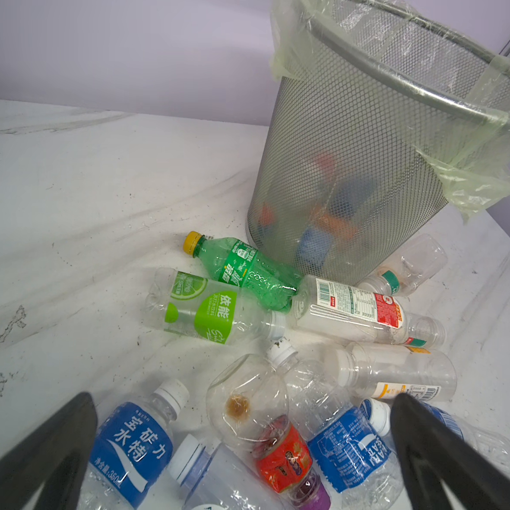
(1) In this photo, is the lime-green label near (188, 286) on the left or the right side of the gripper?
Solution: Left.
(2) Say right or left: where are the gripper jaws relative to the yellow cap near (191, 241) in the photo?
Solution: Right.
(3) Which side of the frame should the green label near (214, 314) be slid toward to align with the gripper?
Solution: Right.
